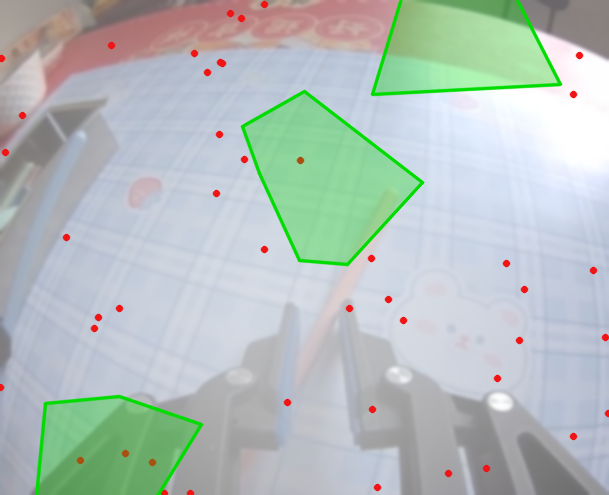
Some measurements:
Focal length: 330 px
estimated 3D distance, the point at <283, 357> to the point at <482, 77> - 26.6cm
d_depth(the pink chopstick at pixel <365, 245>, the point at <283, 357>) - 5.8cm
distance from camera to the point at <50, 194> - 10.2cm
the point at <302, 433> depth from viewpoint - 10.8cm
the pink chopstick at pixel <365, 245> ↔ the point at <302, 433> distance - 8.5cm
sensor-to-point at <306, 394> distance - 11.6cm
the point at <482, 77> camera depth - 21.7cm
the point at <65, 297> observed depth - 14.9cm
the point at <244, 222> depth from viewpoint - 16.1cm
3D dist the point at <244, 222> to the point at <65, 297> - 11.6cm
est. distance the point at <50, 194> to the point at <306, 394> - 13.0cm
